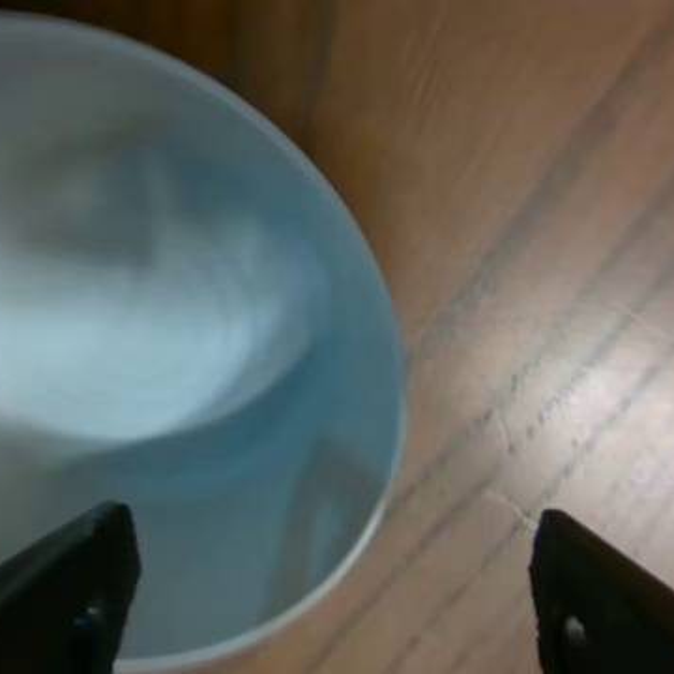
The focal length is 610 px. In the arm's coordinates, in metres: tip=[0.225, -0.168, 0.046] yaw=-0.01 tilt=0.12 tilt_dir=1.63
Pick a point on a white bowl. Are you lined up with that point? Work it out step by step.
White bowl: at (62, 311)
Going straight down, the gripper lands at: (328, 416)
Offset right in the picture ≈ -0.063 m
Offset up in the picture ≈ 0.022 m
Picture right, in the arm's axes = (cos(yaw), sin(yaw)) = (cos(-0.01), sin(-0.01)) = (1.000, -0.010)
Picture up, in the arm's axes = (-sin(yaw), cos(yaw)) = (0.010, 1.000)
Move = offset right * picture right + offset up * picture up = -0.063 * (1.000, -0.010) + 0.022 * (0.010, 1.000) = (-0.063, 0.023) m
New position = tip + move = (0.225, -0.168) + (-0.063, 0.023) = (0.162, -0.145) m
Length of the move = sqrt((-0.063)^2 + 0.023^2) = 0.067 m
Lined up (within 0.02 m)? 0.067 >= 0.02, so no
